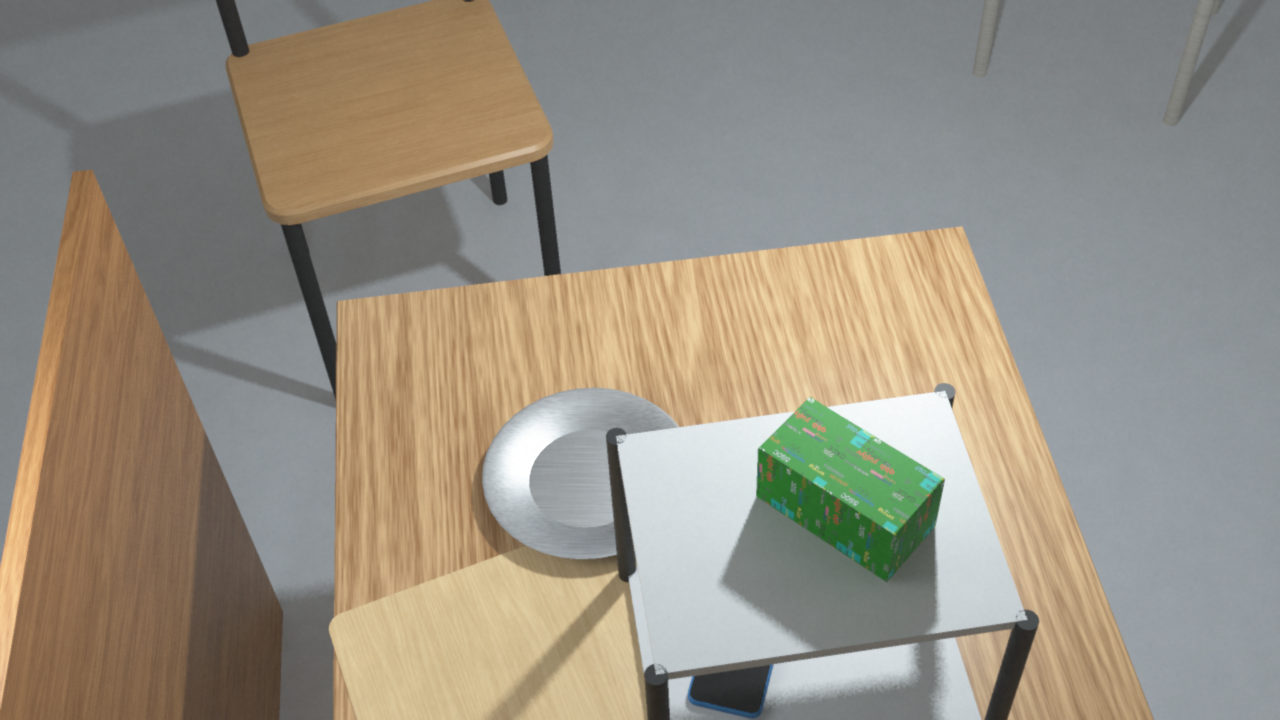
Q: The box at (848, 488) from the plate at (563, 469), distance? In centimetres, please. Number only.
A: 45
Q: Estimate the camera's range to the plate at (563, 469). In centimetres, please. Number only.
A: 153
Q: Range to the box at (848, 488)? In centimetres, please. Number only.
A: 115
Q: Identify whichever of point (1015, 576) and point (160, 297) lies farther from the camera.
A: point (160, 297)
